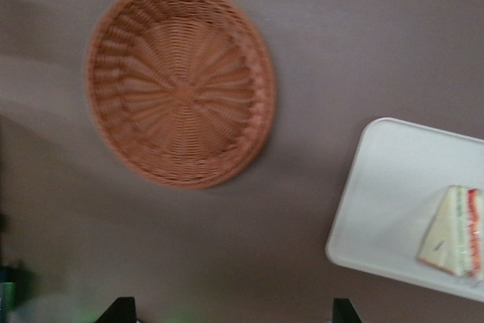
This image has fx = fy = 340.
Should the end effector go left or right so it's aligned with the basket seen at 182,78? left
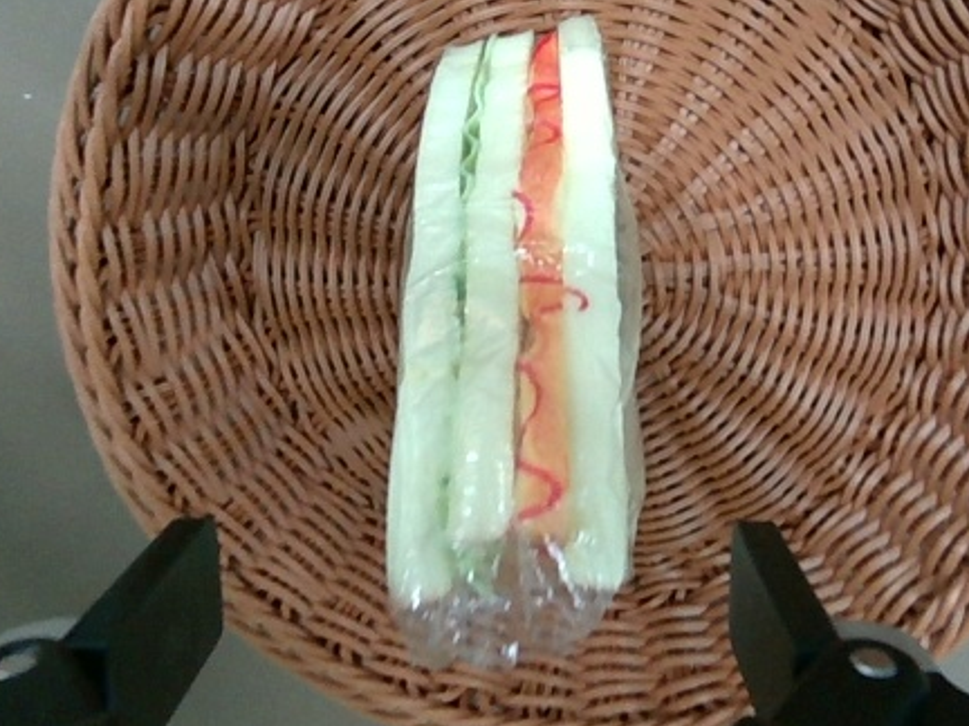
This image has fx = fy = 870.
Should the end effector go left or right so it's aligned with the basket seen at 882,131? right
